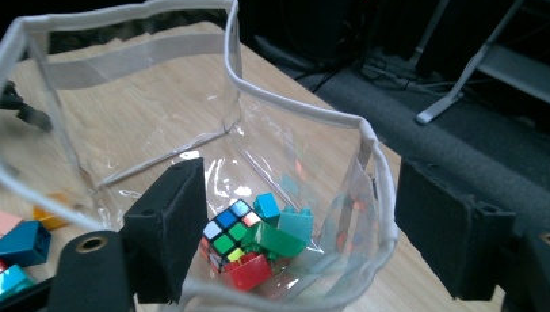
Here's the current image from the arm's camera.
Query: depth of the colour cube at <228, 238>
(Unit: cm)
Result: 27.7
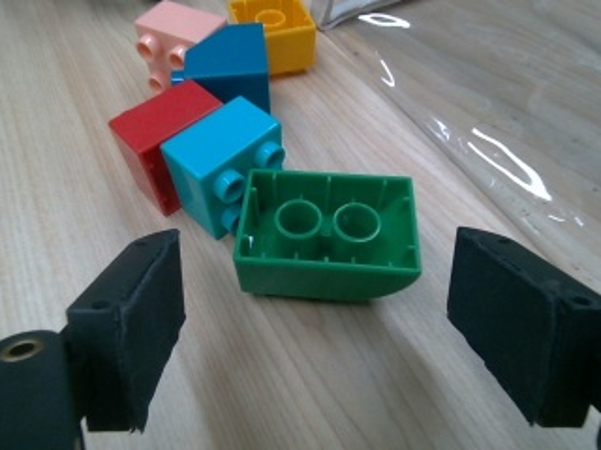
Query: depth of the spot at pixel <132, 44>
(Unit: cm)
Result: 20.0
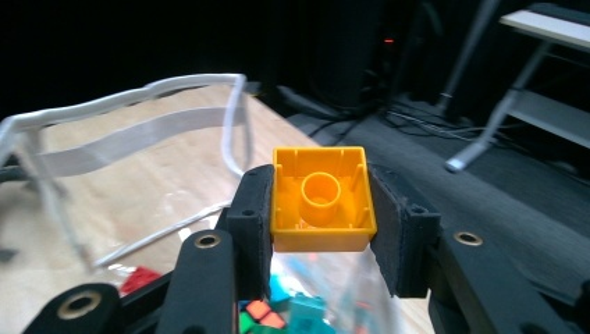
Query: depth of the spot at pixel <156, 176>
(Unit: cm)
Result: 46.0
